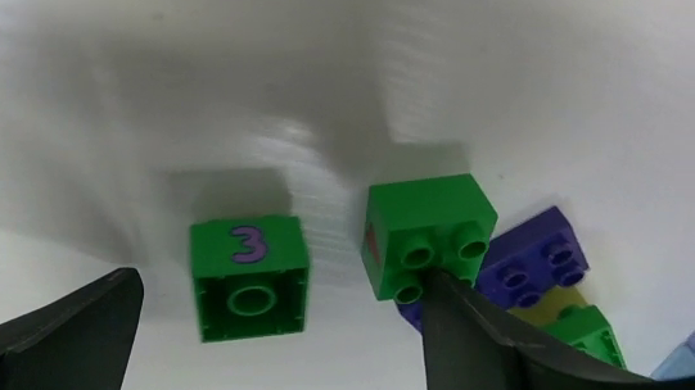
Question: Where along the depth axis is the purple lego @ <536, 257>, counting from the camera?
Answer: approximately 16.8cm

Question: Set the gripper width for the dark green brick @ <248, 261>: how wide is it?
Answer: approximately 3.2cm

Question: Give me the range from the camera to the dark green brick @ <248, 261>.
Answer: approximately 13.5cm

